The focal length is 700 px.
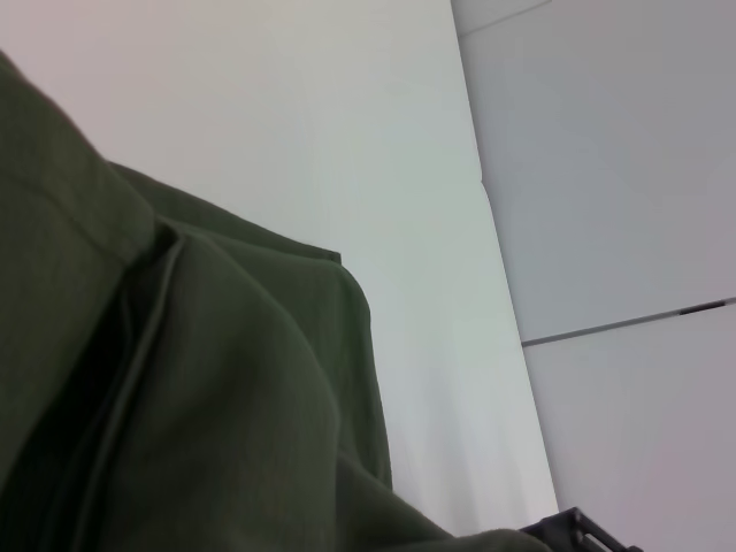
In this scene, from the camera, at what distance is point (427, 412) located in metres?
0.425

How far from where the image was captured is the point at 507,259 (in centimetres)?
76.4

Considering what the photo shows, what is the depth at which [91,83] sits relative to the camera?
219mm

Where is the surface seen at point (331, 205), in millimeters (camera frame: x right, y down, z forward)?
(-15, -40, 368)

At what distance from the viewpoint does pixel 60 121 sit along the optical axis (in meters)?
0.202

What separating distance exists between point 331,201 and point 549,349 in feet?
1.427

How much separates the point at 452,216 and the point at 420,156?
7.1cm

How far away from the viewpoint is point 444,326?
502 mm

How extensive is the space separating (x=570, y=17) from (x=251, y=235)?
24.53 inches

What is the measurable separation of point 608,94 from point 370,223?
0.447 meters

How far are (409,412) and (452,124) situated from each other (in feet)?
1.240

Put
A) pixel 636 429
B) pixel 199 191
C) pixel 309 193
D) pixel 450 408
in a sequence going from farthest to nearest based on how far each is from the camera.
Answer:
pixel 636 429
pixel 450 408
pixel 309 193
pixel 199 191

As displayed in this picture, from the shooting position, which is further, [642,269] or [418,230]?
[642,269]

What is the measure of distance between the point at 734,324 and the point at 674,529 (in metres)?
0.200

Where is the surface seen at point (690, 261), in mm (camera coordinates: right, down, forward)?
(321, -18, 688)

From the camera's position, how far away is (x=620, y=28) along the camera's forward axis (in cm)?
75.0

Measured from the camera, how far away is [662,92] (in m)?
0.722

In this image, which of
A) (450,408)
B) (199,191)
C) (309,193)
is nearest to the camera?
(199,191)

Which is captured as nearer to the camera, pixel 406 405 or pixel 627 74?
pixel 406 405

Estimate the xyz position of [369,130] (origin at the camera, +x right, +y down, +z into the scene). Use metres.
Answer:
(0.006, -0.098, 0.456)

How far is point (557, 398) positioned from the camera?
721 millimetres

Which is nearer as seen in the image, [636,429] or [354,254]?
[354,254]

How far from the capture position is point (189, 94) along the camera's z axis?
268 mm
